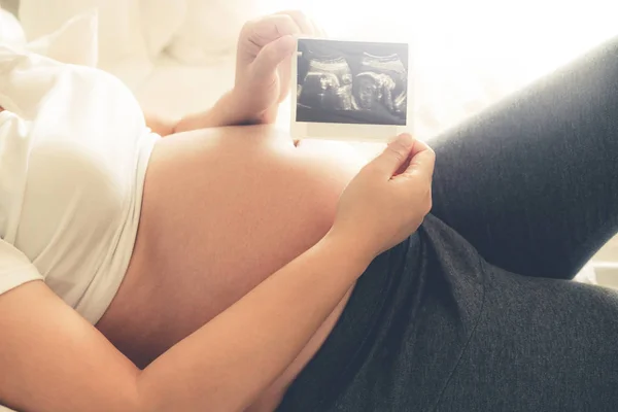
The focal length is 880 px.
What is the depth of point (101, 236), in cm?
75.0
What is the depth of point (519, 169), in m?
0.80
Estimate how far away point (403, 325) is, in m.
0.76
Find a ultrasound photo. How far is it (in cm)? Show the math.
Location: (351, 82)
Edge pixels: (298, 78), (407, 86)
Span in pixels = sqrt((407 - 298)^2 + (86 - 78)^2) = 109 px
True span ≈ 9.8 cm
Depth = focal length * true span / span in pixels = 880 * 9.8 / 109 = 79.1 cm
